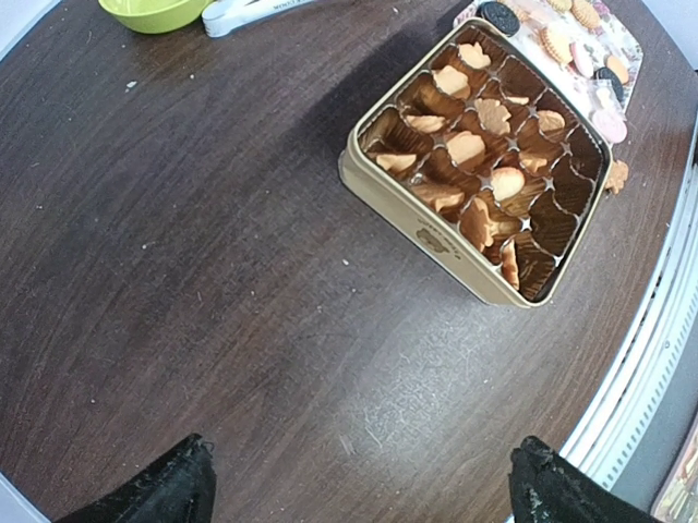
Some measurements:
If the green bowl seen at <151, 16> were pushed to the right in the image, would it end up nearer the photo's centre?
yes

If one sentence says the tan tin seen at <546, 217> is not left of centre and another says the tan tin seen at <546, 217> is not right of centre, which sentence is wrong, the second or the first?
the second

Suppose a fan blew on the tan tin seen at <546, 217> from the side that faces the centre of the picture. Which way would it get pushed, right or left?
right

